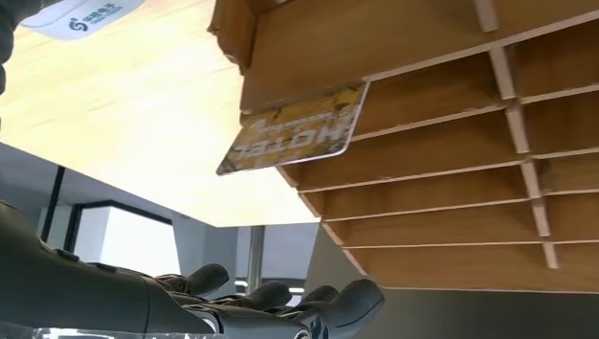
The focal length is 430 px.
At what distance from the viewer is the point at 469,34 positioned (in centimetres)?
14.3

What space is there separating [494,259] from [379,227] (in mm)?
61

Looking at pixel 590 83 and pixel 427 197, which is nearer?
pixel 590 83

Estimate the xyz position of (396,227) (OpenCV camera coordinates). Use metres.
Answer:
(0.053, 0.032, 0.235)

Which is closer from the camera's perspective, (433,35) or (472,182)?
(433,35)

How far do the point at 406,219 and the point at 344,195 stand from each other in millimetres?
36

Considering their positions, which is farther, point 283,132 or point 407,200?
point 407,200

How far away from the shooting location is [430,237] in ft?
0.732

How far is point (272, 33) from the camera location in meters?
0.198

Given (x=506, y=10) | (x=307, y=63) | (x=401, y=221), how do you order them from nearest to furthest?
(x=506, y=10)
(x=307, y=63)
(x=401, y=221)

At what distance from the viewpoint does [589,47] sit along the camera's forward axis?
0.146 meters

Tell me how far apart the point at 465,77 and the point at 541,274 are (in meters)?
0.115

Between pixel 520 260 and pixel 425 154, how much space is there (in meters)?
0.085

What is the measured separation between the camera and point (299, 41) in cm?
18.6

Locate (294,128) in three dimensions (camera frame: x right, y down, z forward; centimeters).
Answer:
(-0.2, -1.5, 16.1)

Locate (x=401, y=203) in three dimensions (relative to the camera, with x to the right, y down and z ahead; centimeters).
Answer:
(5.1, 1.7, 21.4)

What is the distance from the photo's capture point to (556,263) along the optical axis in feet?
0.678

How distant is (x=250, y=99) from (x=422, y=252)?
5.36 inches

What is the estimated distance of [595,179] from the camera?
170 millimetres

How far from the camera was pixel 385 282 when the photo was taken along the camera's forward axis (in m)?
0.255

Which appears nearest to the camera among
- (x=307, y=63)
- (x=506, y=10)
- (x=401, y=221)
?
(x=506, y=10)

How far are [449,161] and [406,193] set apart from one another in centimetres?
3.7

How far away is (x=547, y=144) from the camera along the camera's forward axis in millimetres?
164
